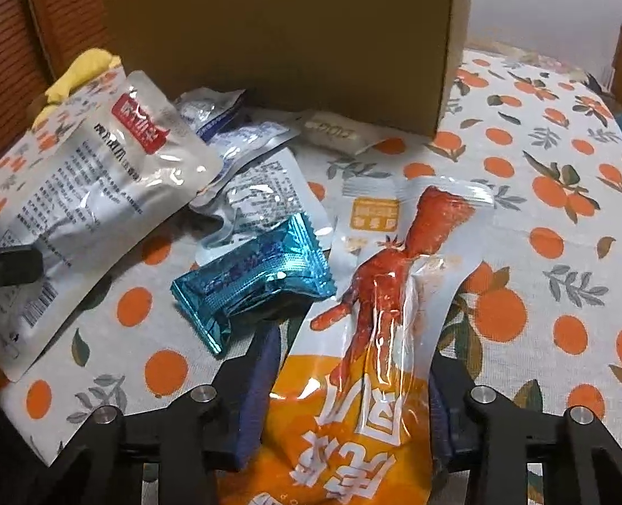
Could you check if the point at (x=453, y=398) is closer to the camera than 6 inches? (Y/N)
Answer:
Y
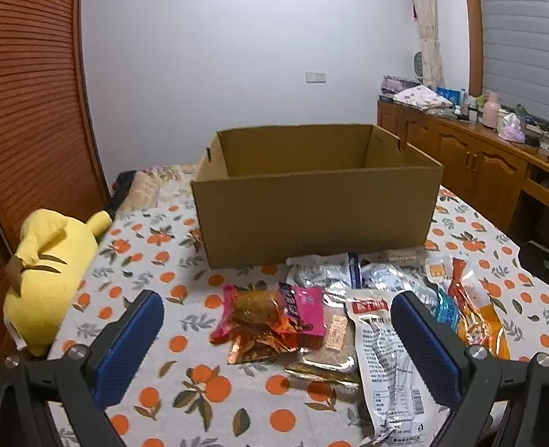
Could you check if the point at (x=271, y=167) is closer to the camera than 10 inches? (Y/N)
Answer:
N
